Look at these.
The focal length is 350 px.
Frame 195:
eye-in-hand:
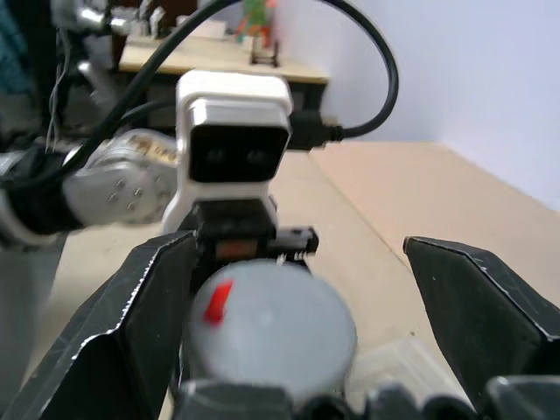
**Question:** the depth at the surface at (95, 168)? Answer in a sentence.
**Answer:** I'd estimate 21.4 centimeters.

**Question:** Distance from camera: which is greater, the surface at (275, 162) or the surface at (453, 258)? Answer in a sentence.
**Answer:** The surface at (275, 162) sits farther back.

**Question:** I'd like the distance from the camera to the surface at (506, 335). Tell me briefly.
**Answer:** 6.4 centimeters.

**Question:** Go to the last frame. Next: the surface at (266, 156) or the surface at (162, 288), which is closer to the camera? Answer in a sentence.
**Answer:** That's the surface at (162, 288).

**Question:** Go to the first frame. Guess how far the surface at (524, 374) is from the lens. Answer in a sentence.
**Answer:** It's about 6.1 centimeters away.

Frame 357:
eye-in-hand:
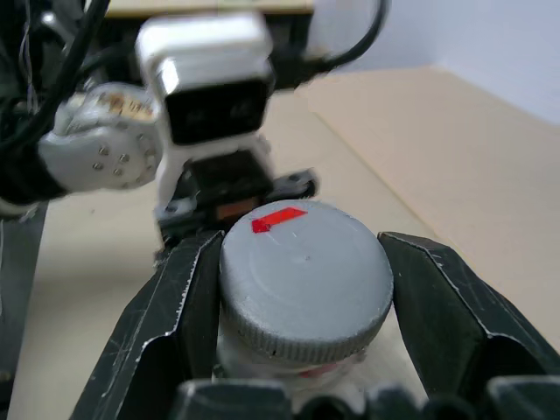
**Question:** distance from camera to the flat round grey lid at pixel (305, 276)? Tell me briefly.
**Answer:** About 8.7 centimeters from the camera.

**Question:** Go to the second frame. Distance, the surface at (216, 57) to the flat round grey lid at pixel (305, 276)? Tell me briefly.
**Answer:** Approximately 8.5 centimeters.

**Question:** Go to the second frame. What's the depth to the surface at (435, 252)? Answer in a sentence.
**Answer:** It's 7.9 centimeters away.

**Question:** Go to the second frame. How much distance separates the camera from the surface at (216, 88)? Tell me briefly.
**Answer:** Roughly 12.5 centimeters from the viewpoint.

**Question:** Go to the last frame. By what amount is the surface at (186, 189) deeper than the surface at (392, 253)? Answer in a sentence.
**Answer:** I'd say 6.4 centimeters.

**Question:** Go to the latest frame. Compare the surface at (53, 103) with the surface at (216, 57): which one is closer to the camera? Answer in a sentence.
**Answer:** The surface at (216, 57) is nearer the lens.

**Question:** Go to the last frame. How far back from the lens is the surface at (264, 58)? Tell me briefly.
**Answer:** About 12.9 centimeters from the camera.

